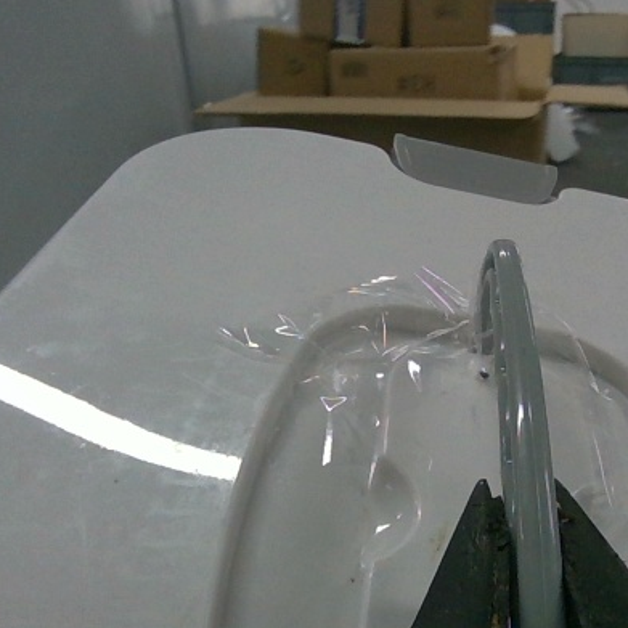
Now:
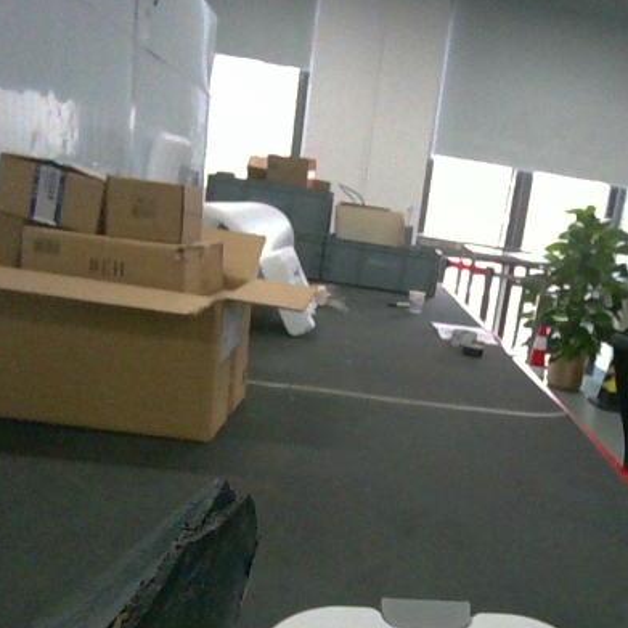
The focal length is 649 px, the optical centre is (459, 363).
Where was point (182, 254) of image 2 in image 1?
[496, 55]
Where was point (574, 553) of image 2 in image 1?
out of view
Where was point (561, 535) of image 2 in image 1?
out of view
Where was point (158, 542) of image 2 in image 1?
on the gripper
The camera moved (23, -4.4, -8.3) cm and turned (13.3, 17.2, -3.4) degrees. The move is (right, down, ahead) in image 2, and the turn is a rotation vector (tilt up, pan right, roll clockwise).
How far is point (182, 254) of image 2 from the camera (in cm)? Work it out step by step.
Match in image 1: (496, 55)
Lens distortion: small
With the camera's turn undone = (496, 55) rotated by (-13.3, -17.2, 3.4) degrees = (315, 217)
Shift in x = 315 - 182 = 133 px
Pixels from centre = 315 - 459 = -144 px
Depth = (focal length * move right - pixels from centre * move ahead) / shift = (649 * 23 - (-144) * (-8.3)) / 133 = (14927 - 1195.2) / 133 = 13731.8 / 133 = 103.2 cm
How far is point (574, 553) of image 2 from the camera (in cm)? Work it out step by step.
Match in image 1: out of view, so can't triangulate
Depth ~ 91.5 cm
